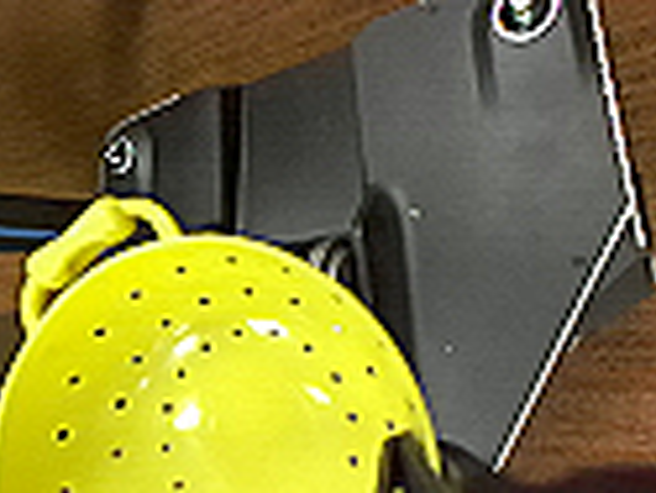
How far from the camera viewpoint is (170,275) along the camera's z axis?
142 millimetres

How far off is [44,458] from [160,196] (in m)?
0.541

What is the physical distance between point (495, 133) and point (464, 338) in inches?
7.38

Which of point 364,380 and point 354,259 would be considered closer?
point 364,380

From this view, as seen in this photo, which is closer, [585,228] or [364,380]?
[364,380]

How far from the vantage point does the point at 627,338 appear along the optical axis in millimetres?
599

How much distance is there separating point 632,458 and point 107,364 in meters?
0.715

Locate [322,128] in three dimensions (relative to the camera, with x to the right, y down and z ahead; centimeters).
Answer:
(-0.6, -14.1, 56.6)

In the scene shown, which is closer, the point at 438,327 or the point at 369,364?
the point at 369,364

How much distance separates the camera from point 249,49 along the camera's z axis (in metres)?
0.869

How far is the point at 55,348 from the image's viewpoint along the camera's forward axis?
0.137 m

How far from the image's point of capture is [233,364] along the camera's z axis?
155mm

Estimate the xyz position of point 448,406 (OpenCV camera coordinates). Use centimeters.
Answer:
(10.6, 14.0, 41.0)

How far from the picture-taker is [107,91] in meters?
1.046

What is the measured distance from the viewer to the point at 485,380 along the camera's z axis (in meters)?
0.399

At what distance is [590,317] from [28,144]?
1269mm

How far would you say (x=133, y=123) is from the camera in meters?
0.682
